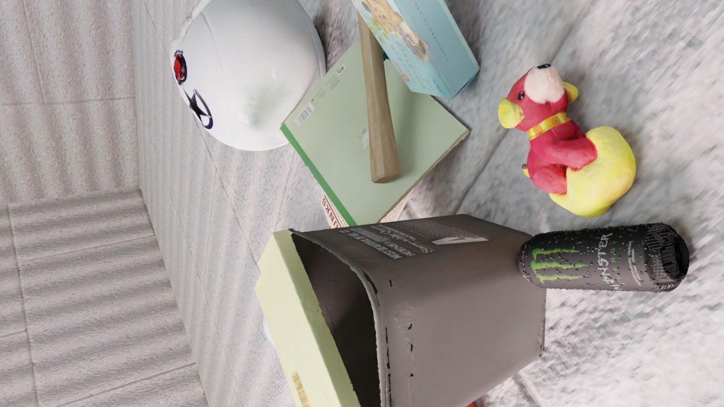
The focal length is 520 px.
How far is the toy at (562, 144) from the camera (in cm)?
45.5
